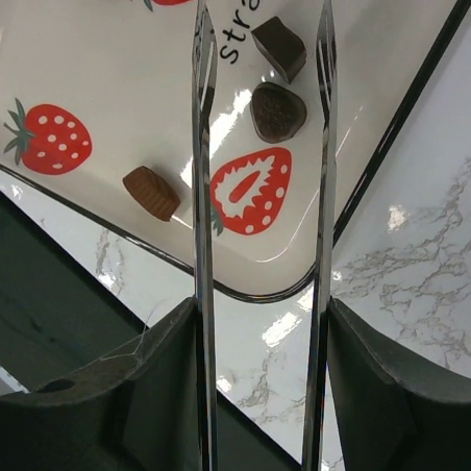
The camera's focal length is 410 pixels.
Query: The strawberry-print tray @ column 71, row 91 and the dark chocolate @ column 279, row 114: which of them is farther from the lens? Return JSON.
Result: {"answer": "strawberry-print tray"}
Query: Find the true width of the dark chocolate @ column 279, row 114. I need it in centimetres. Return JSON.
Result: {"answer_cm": 3.1}
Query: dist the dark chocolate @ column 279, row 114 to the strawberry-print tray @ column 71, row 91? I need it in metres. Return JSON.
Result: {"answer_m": 0.138}
